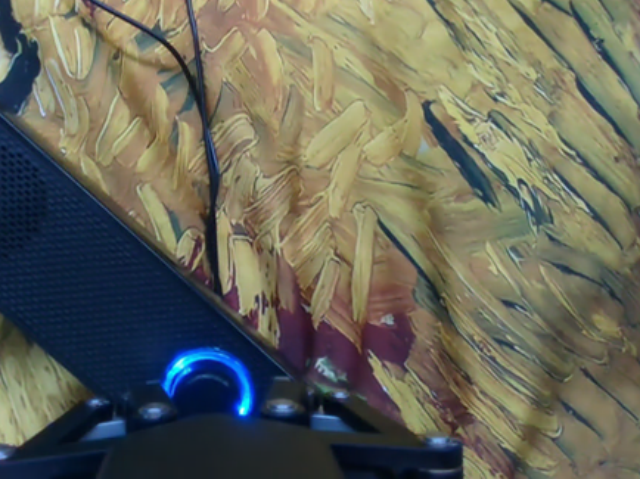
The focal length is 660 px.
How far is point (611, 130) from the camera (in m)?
0.345
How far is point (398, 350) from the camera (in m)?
0.335
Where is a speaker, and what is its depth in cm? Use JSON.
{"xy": [43, 245], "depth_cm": 26.5}
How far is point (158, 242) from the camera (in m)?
0.299
